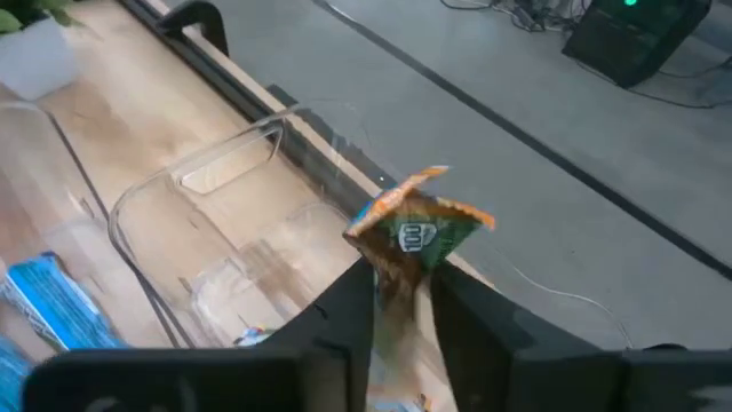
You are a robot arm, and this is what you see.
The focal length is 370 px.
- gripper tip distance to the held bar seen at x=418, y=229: 1.9 cm.
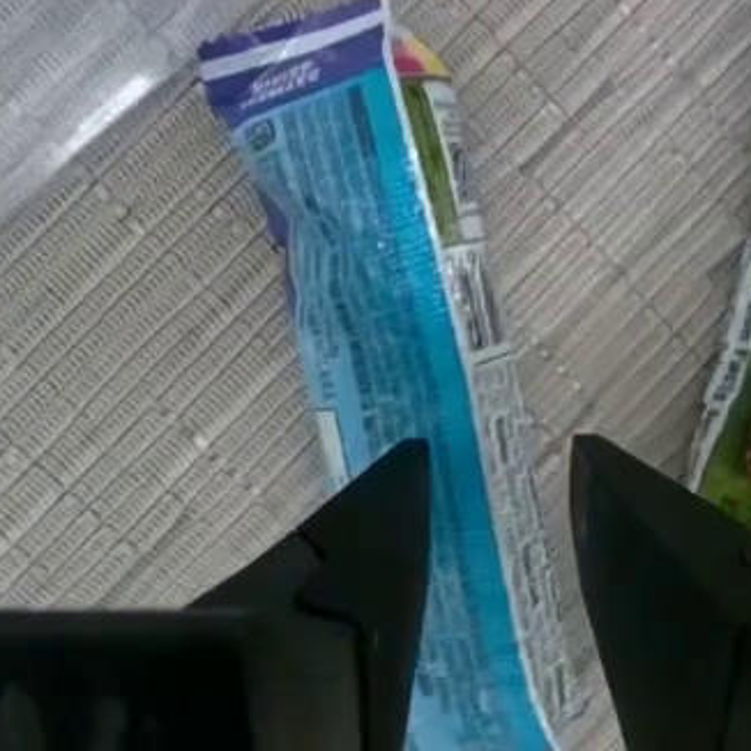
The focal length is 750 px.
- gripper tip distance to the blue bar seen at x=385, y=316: 3.1 cm.
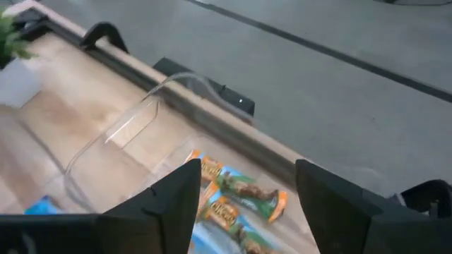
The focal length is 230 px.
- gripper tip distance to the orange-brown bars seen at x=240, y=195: 19.9 cm.
